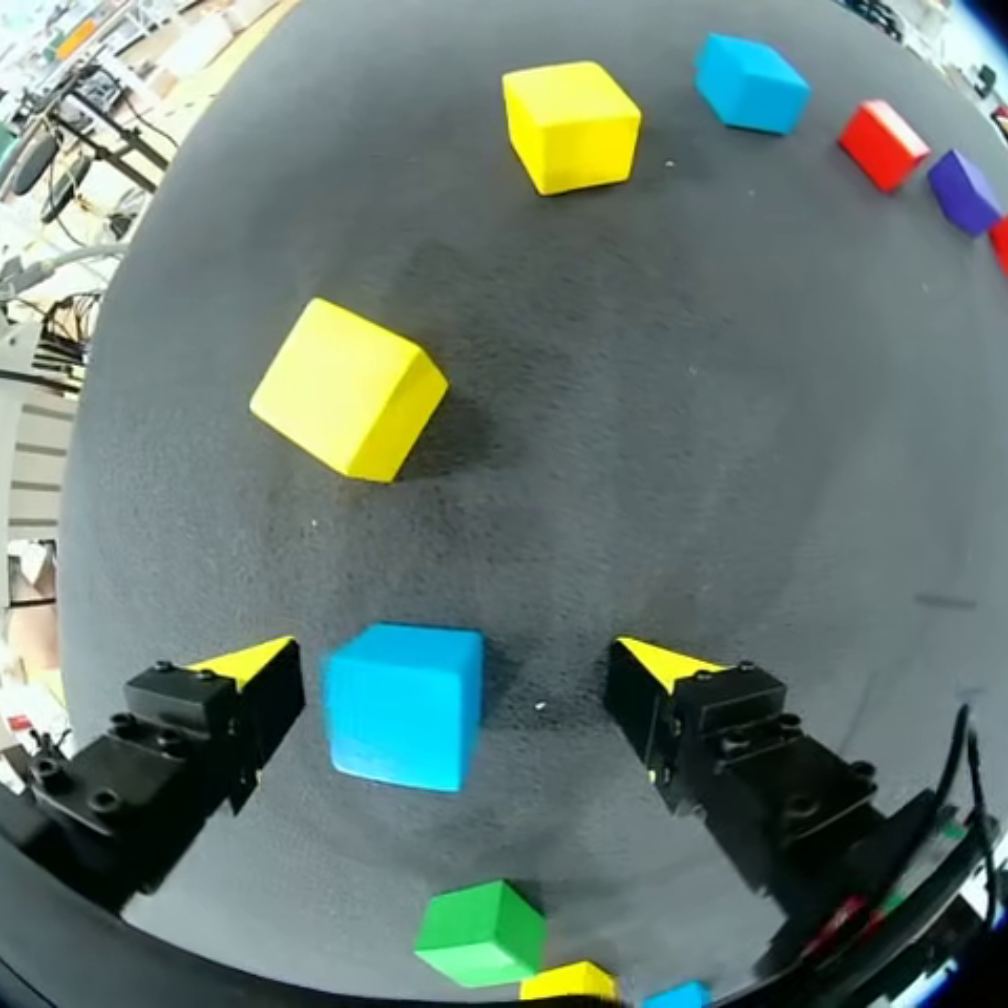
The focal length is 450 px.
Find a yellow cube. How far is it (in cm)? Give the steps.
Location: (347, 389)
Opposite edges: (313, 452), (387, 329)
Size in the image = √((387 - 313)² + (452 - 329)²) = 144 px
Real size ≈ 2.9 cm
Depth = focal length · real size / size in the image = 450 · 2.9 / 144 = 9.1 cm
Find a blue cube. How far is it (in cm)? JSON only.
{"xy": [404, 683], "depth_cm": 8.1}
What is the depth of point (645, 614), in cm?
10.3
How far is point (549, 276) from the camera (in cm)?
11.0
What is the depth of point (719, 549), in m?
0.10
